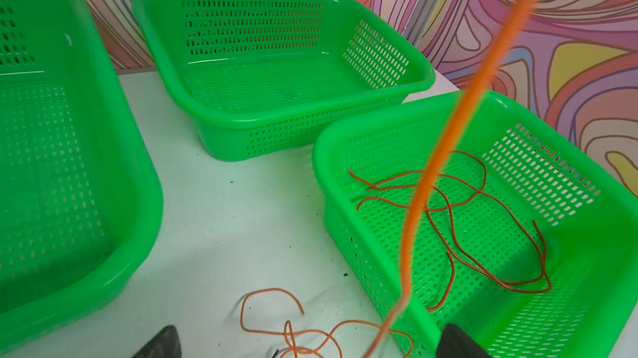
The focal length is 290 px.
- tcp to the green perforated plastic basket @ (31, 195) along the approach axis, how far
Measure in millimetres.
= 172
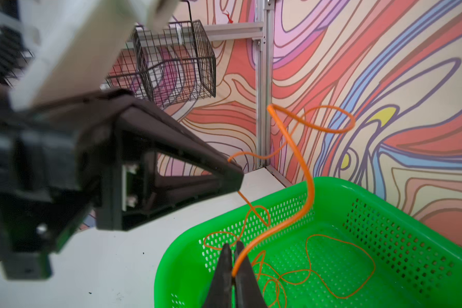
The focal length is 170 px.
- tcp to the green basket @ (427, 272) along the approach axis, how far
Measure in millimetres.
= 82
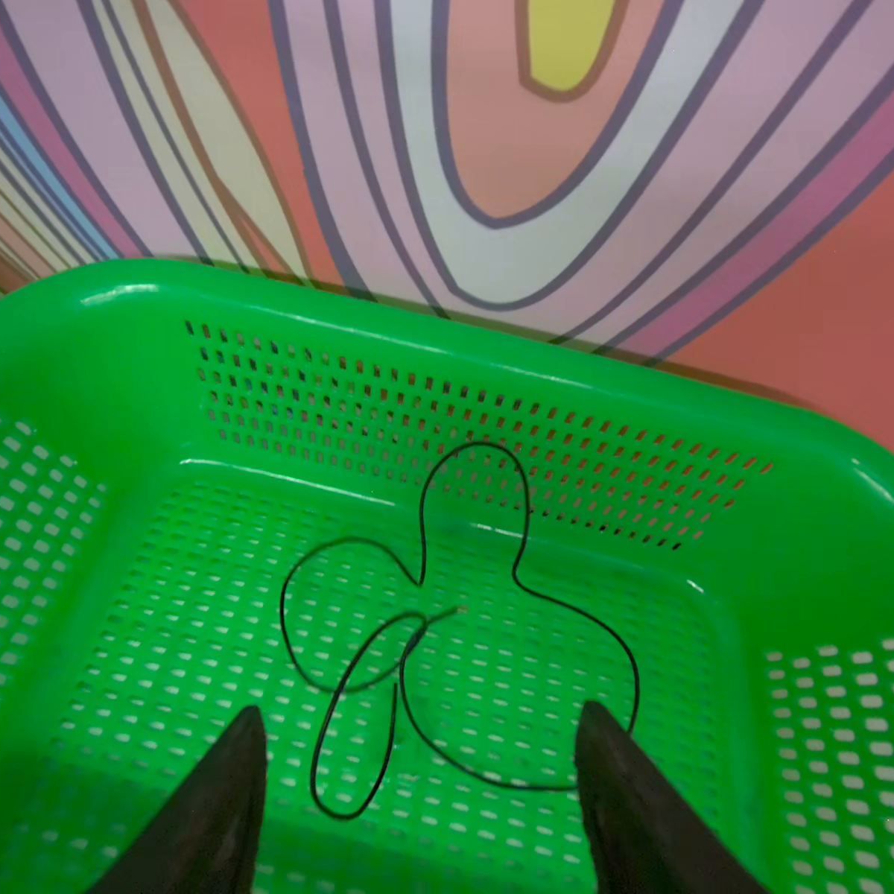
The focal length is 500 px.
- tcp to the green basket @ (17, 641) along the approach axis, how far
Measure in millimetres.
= 85
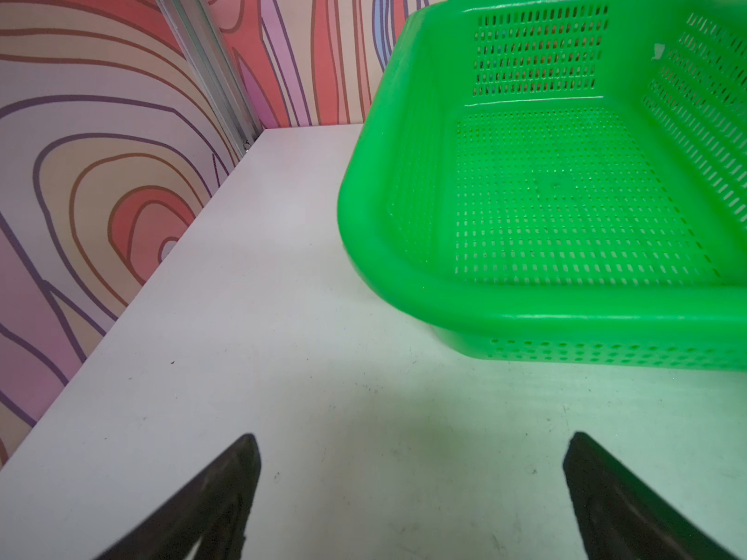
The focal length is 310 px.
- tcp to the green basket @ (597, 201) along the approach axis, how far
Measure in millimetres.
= 188
